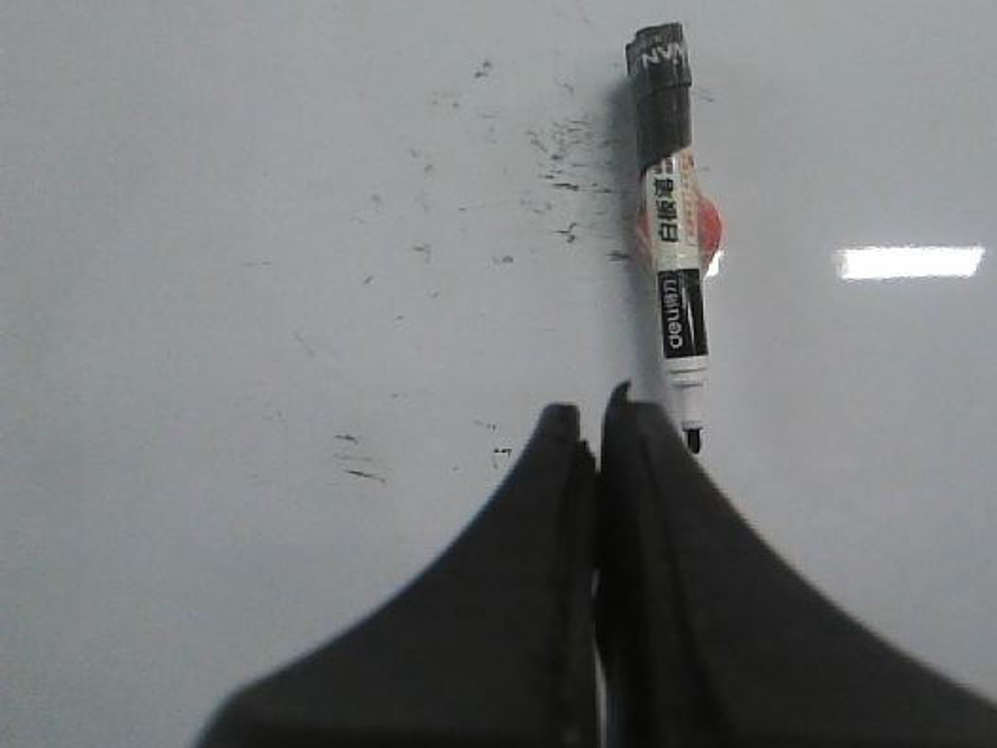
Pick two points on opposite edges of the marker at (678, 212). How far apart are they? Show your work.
Physical size ≈ 13.8 cm
Edge pixels: (661, 26), (701, 448)
Size in the image = √((701 - 661)² + (448 - 26)²) = 424 px
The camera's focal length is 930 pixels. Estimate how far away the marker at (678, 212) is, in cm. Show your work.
Distance = focal length × physical size / size in the image = 930 × 13.8 / 424 = 30.3 cm
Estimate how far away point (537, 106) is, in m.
0.32
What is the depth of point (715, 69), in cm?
32.5
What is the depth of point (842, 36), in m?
0.33
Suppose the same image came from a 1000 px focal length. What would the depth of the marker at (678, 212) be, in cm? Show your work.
Distance = focal length × physical size / size in the image = 1000 × 13.8 / 424 = 32.5 cm
